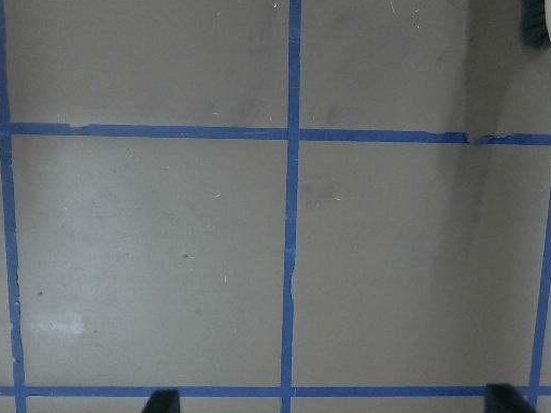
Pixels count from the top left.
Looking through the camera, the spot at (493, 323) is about 456 mm away.
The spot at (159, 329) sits 453 mm from the camera.
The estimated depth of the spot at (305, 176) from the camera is 436 mm.
